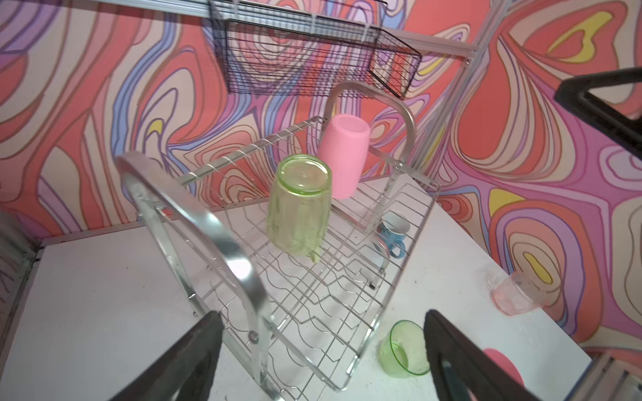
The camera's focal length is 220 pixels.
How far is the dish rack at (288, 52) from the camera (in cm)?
54.6
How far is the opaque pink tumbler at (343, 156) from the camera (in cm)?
31.8
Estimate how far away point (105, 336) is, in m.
0.41
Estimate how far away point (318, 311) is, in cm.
51.0
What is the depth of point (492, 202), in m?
0.76
